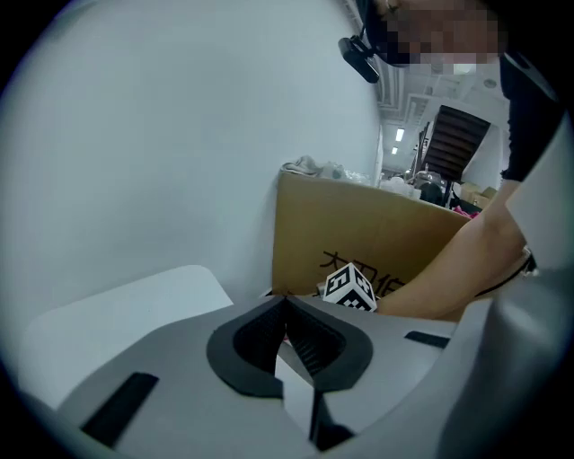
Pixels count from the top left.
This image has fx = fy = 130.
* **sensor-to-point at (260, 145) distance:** 0.352 m
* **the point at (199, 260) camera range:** 0.324 m
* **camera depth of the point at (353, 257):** 0.333 m
